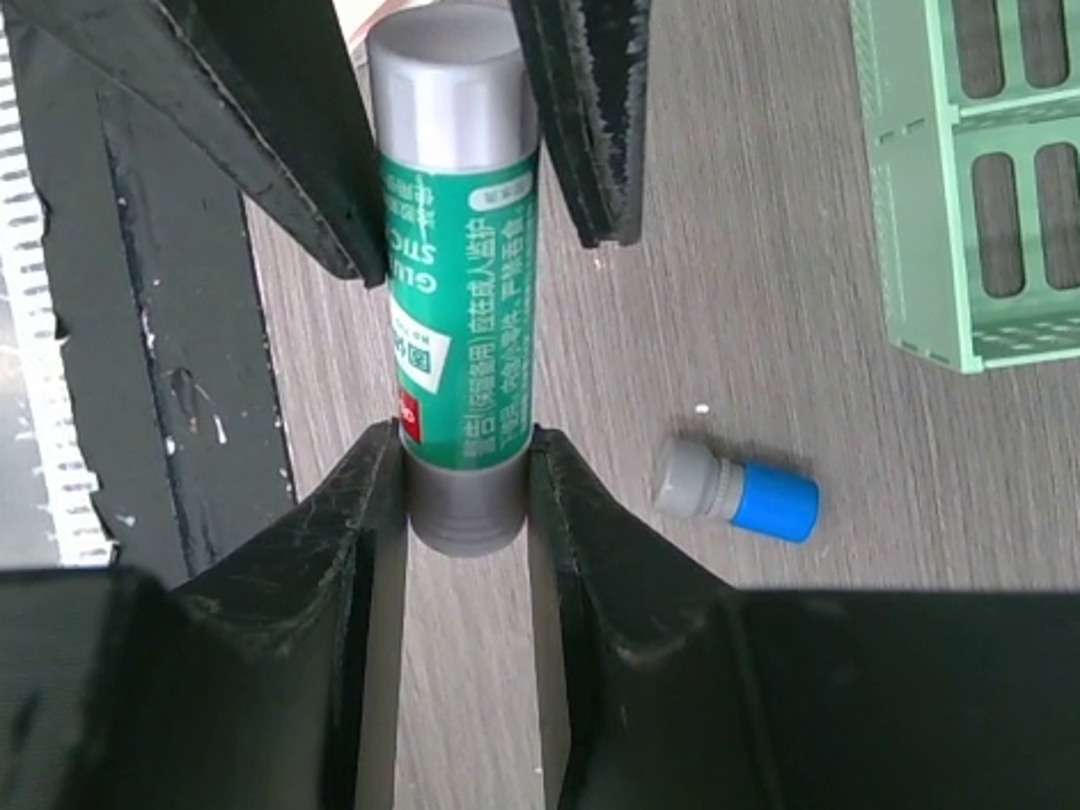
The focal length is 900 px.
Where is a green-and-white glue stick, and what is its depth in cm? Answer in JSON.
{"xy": [448, 76], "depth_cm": 9.1}
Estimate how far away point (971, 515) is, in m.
0.373
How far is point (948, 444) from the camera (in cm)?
37.2
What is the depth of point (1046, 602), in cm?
3.4
